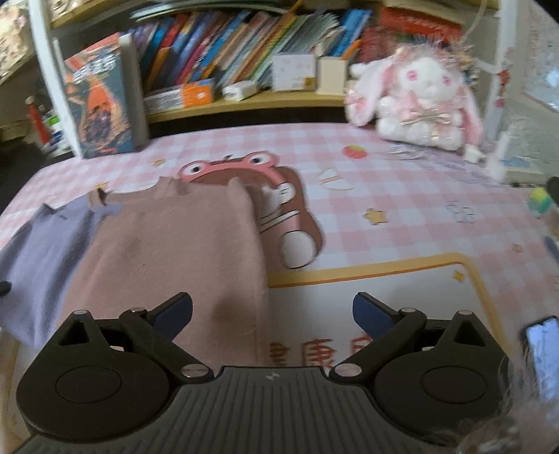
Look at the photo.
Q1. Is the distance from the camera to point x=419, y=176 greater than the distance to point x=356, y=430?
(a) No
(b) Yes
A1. b

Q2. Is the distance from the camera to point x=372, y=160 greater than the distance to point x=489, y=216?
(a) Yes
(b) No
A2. a

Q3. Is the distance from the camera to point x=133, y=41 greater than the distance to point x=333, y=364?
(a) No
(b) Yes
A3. b

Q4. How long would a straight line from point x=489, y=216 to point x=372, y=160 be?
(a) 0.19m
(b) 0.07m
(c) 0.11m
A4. a

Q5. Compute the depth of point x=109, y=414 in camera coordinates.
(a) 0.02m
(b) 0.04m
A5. b

